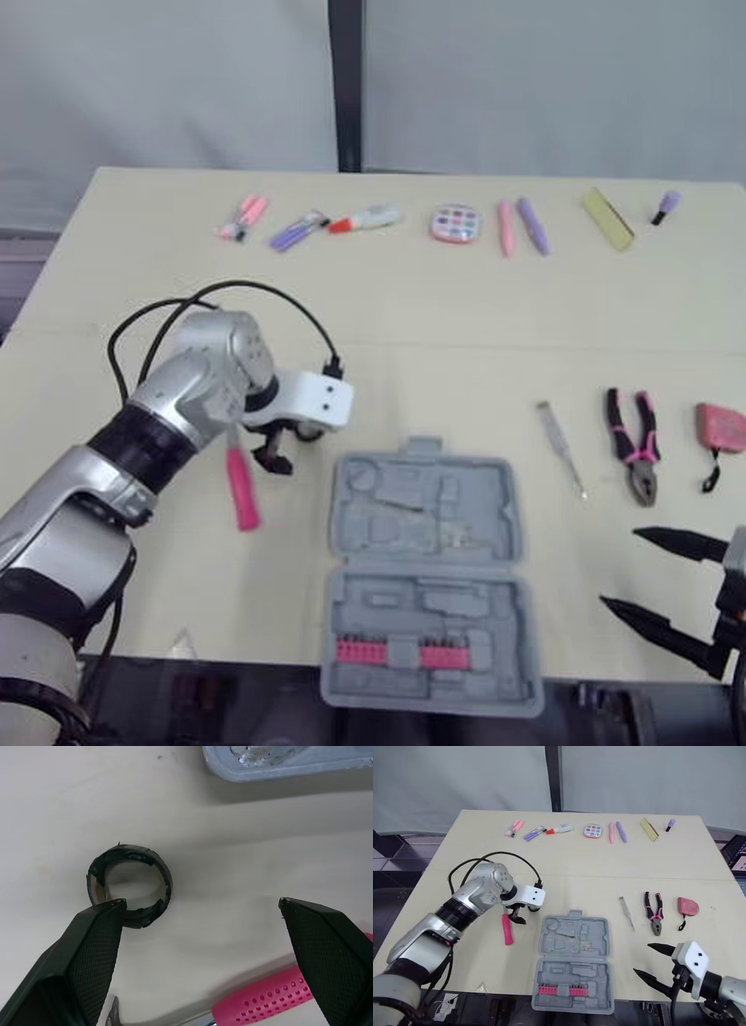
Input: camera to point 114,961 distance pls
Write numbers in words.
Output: Nine centimetres
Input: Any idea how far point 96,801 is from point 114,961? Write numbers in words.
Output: Eight centimetres
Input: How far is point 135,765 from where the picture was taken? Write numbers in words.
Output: Eleven centimetres
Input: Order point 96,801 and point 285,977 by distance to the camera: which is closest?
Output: Point 96,801
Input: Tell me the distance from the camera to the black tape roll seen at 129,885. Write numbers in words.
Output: Twelve centimetres
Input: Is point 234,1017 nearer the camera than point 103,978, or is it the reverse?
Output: Point 103,978
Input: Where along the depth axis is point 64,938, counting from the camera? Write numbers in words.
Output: Six centimetres
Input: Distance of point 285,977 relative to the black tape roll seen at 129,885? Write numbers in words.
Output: Ten centimetres
